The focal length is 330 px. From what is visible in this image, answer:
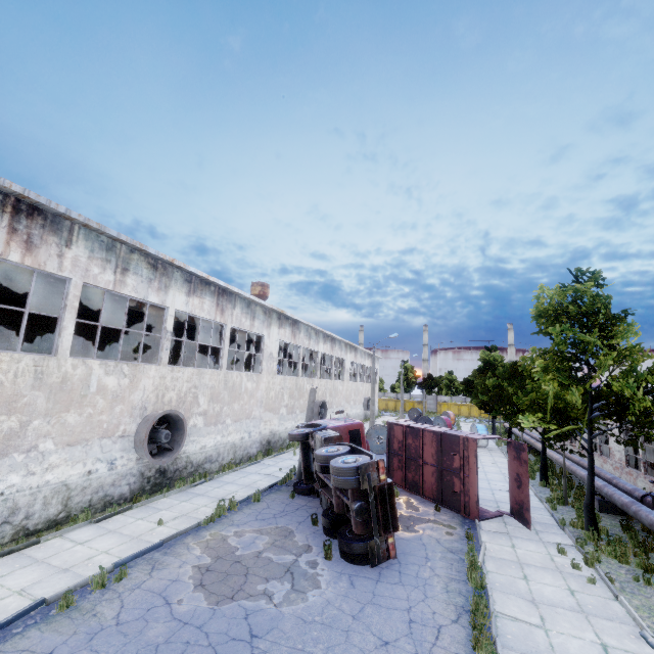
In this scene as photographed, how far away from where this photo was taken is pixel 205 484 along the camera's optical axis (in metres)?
15.4

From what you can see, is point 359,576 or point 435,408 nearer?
point 359,576

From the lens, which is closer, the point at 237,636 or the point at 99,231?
the point at 237,636

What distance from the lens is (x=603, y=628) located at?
23.5 feet

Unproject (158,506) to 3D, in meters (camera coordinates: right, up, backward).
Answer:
(-6.48, -6.92, -12.61)

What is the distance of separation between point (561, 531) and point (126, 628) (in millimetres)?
14056

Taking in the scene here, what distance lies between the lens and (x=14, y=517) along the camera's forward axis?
9.48m

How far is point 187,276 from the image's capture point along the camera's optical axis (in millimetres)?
15805

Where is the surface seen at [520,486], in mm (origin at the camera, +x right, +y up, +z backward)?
(7490, -6186, -12648)

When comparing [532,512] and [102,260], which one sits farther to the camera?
[532,512]

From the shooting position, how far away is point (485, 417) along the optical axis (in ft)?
201

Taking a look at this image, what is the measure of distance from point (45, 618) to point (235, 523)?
18.1ft

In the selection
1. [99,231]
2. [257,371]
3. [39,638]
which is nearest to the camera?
[39,638]

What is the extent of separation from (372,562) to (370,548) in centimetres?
38

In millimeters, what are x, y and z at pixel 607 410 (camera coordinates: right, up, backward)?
(9865, -2929, -11500)

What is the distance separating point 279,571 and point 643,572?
396 inches

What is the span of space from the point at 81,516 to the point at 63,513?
1.86ft

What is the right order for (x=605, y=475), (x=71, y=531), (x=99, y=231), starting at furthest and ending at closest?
(x=605, y=475), (x=99, y=231), (x=71, y=531)

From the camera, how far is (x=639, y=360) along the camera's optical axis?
12047 millimetres

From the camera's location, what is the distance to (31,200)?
977cm

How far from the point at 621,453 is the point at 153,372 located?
26.1 m

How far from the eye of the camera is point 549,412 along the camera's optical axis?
12766mm

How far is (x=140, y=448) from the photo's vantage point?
42.4 ft
